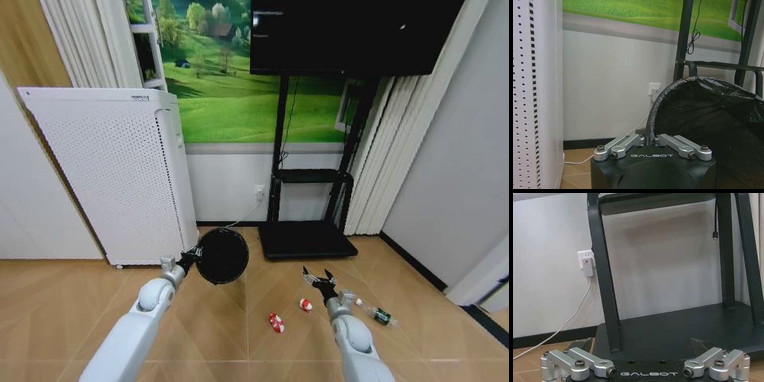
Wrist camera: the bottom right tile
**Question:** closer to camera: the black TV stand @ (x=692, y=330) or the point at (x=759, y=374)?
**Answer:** point at (x=759, y=374)

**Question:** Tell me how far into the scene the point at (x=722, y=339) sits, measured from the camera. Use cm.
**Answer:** 70.4

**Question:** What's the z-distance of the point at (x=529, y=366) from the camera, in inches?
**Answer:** 33.7

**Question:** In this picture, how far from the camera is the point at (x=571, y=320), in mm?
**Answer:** 1041

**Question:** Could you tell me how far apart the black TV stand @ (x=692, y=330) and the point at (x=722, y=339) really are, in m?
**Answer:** 0.120

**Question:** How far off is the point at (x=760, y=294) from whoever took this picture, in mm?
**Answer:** 751

